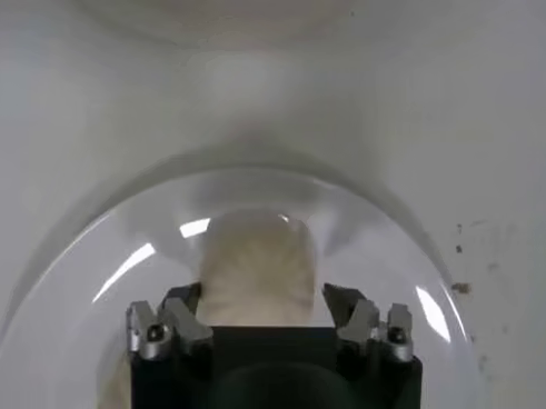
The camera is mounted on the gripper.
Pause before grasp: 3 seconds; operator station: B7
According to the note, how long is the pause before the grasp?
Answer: The pause before the grasp is 3 seconds.
Estimate the distance between the camera and point 532,155.
Answer: That's 302 mm.
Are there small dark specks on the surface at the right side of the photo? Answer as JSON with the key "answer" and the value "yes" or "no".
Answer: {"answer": "yes"}
What is the depth value of the plate at 387,256?
Answer: Maybe 263 mm.
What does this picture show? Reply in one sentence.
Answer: A black and silver two-fingered gripper is held over a shiny, pale round plate with a rounded beige item on it, all on a whitish surface.
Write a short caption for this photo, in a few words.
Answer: Gripper above a beige item on a plate
